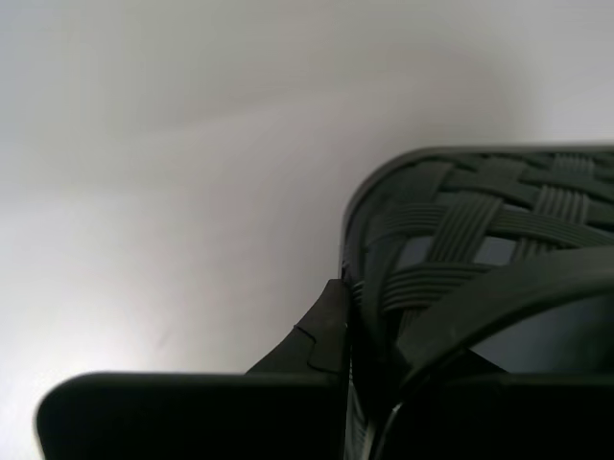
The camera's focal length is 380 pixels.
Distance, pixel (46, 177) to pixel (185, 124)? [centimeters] Around 5.5 centimeters.
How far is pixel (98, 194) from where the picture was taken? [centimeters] Around 14.2 centimeters.
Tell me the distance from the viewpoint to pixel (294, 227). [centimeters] Around 15.7 centimeters.
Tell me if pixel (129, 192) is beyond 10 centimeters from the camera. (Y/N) Y.
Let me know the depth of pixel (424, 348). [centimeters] Around 6.4 centimeters.
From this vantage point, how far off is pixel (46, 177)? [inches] Around 5.4 inches.
